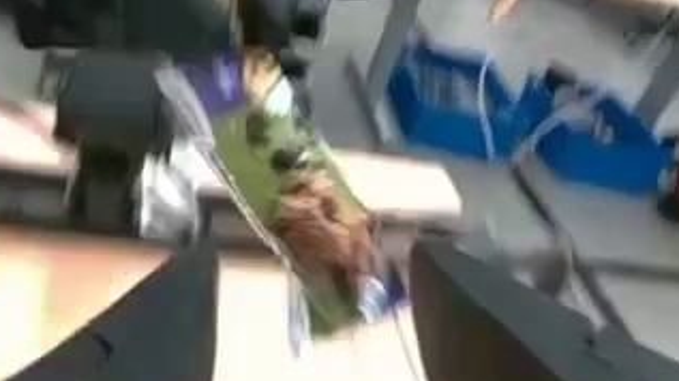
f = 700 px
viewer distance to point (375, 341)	57 centimetres
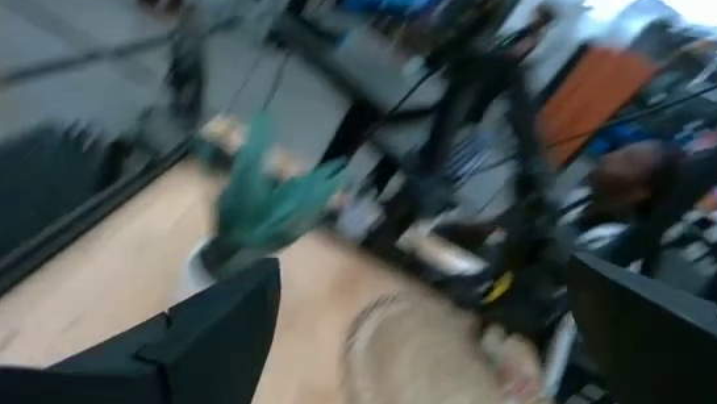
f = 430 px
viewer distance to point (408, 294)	72 centimetres
